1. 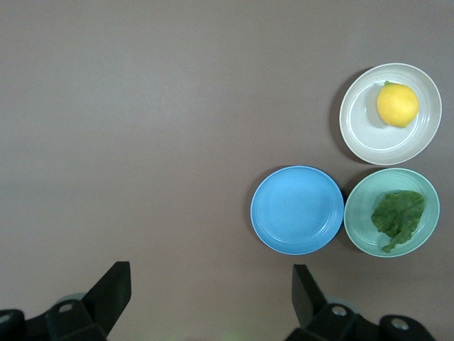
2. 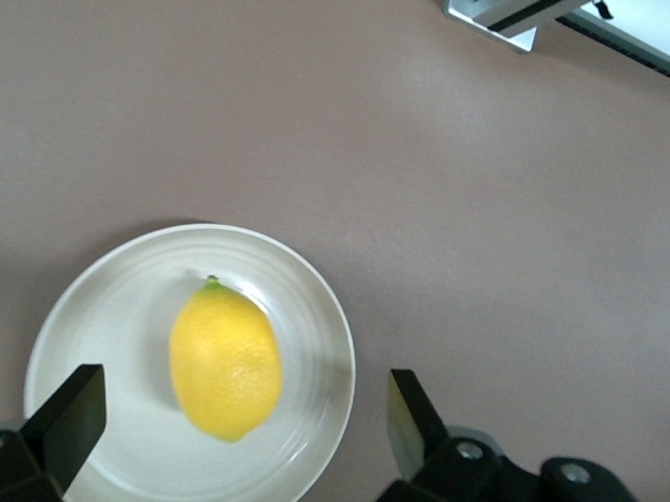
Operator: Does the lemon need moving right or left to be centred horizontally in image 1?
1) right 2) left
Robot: 2
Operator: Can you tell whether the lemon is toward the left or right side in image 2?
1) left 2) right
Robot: 1
